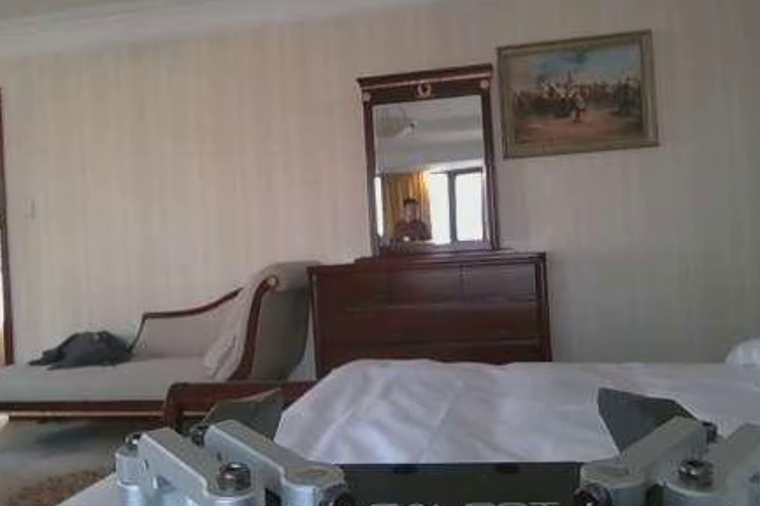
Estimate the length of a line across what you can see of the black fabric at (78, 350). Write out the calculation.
True size: about 46.4 cm
Opposite edges: (42, 353), (127, 346)
Apparent size = sqrt((127 - 42)^2 + (353 - 346)^2) = 85 px
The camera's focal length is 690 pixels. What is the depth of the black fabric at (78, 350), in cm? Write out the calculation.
Depth = focal length * true size / apparent size = 690 * 46.4 / 85 = 376.7 cm
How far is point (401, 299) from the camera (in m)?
3.336
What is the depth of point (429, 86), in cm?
372.6
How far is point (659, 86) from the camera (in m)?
3.559
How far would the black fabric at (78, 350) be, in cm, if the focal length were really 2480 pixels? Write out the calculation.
Depth = focal length * true size / apparent size = 2480 * 46.4 / 85 = 1353.8 cm
